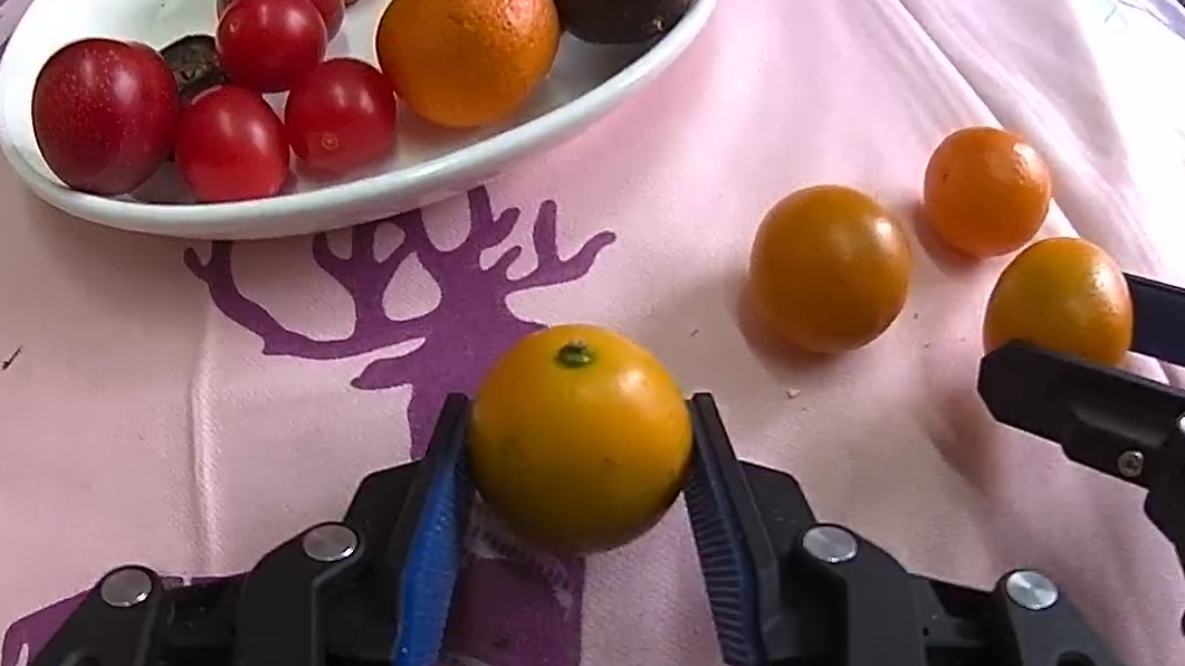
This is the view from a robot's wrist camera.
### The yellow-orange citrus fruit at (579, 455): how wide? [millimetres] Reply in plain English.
Around 36 millimetres across.

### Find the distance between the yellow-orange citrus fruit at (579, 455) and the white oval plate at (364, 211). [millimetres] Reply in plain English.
Around 73 millimetres.

